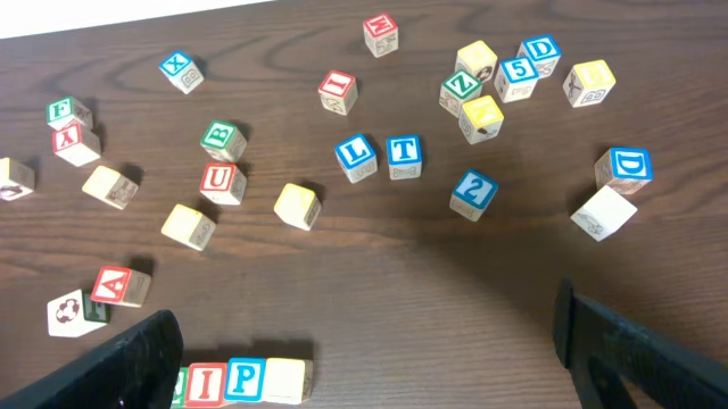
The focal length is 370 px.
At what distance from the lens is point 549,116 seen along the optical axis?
14.76 inches

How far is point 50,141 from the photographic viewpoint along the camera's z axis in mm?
436

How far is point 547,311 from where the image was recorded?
302mm

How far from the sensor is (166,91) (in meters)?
0.446

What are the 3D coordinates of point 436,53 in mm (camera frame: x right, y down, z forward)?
(88, -172, 424)

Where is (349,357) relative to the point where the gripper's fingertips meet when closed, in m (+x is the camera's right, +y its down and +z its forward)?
(-0.008, 0.093, 0.211)

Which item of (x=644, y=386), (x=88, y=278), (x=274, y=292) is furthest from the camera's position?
(x=88, y=278)

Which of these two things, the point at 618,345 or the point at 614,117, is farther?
the point at 614,117

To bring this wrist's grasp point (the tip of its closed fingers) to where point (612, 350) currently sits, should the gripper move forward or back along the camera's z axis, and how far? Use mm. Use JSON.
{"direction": "back", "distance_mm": 21}

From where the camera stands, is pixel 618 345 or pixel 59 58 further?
pixel 59 58

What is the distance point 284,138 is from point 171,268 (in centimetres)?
17.4

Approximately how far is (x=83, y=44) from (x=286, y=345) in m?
0.495

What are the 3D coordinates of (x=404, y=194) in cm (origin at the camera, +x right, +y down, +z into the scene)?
(4.3, -0.8, 35.8)

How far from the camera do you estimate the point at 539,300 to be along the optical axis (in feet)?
1.005

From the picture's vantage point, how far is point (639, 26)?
0.410m

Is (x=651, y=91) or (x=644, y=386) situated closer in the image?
(x=644, y=386)

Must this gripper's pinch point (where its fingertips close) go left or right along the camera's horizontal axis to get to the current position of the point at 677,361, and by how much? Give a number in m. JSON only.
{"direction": "right", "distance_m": 0.054}

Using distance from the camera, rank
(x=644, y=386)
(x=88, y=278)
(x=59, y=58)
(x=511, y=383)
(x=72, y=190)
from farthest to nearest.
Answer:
(x=59, y=58) > (x=72, y=190) > (x=88, y=278) > (x=511, y=383) > (x=644, y=386)

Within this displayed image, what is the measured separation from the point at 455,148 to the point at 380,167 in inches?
3.08

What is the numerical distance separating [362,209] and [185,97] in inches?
10.32

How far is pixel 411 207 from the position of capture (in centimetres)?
35.2

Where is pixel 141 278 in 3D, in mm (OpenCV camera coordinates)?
(-202, 71, 339)

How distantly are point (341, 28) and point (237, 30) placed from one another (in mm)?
138

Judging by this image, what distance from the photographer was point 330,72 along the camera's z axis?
0.391m

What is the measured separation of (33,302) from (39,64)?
13.14 inches

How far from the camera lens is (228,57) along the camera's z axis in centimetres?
45.7

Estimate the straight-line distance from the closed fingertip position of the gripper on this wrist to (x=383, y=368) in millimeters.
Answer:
228
